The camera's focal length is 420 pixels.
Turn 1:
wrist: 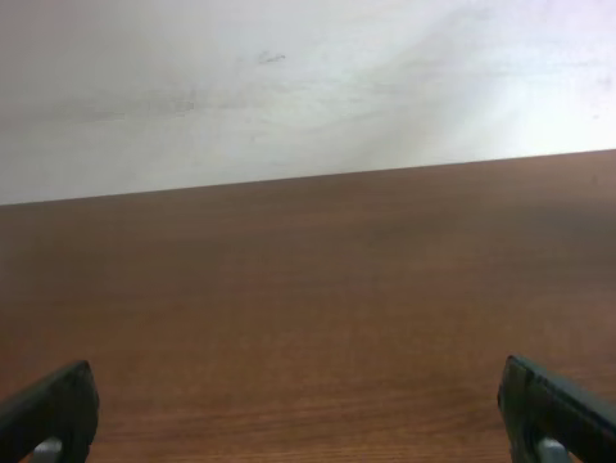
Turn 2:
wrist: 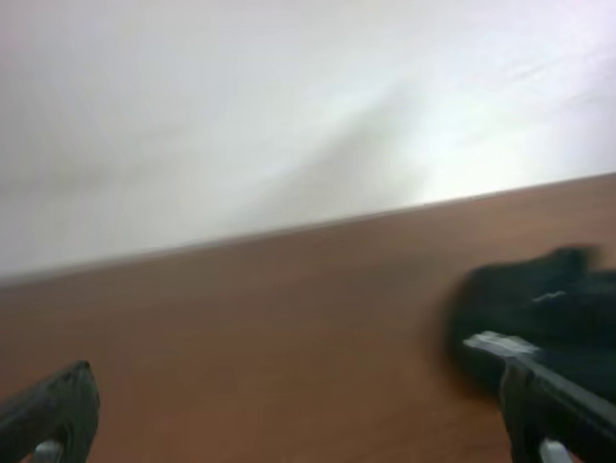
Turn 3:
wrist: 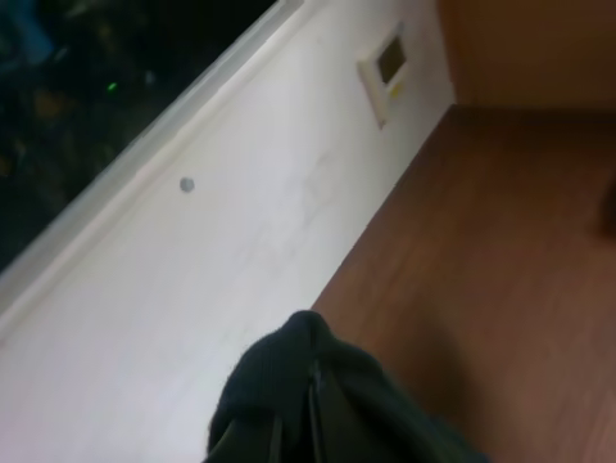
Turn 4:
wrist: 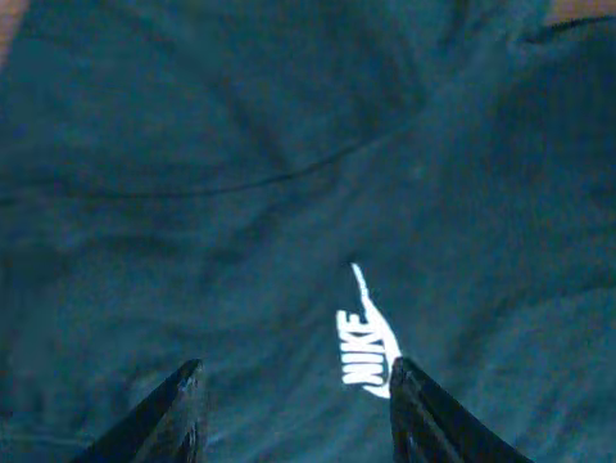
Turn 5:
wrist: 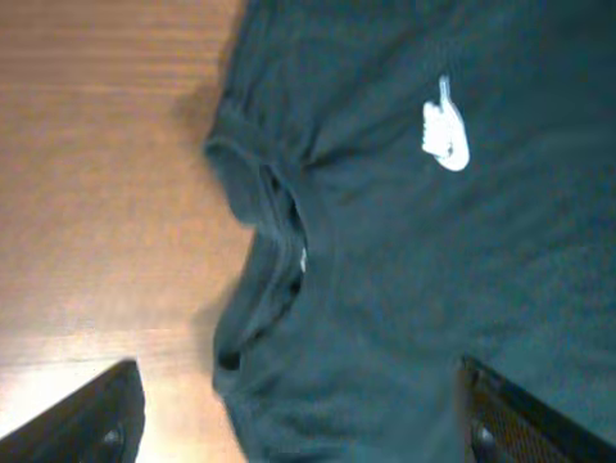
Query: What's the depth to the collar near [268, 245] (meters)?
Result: 0.255
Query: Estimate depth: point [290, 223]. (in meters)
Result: 0.245
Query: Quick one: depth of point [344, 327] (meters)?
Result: 0.268
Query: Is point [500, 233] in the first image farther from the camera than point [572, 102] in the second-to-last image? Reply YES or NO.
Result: YES
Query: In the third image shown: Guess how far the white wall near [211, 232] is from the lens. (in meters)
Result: 0.529
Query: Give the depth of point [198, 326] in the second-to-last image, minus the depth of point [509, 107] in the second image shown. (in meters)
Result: -0.540
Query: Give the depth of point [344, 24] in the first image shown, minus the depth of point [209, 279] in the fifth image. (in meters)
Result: 0.272
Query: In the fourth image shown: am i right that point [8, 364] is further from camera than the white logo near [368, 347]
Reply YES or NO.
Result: NO
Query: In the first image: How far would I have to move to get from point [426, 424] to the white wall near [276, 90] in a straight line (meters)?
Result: 0.452
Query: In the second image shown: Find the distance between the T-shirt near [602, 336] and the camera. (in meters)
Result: 0.386
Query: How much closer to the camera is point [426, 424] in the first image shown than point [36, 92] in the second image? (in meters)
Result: 0.238
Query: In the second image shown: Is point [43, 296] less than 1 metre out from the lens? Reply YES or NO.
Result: YES
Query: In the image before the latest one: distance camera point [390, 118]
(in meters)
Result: 0.149
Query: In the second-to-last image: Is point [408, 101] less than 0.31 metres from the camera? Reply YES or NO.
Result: YES
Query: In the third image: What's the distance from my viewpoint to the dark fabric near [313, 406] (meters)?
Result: 0.070
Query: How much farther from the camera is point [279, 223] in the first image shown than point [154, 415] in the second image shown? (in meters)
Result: 0.170
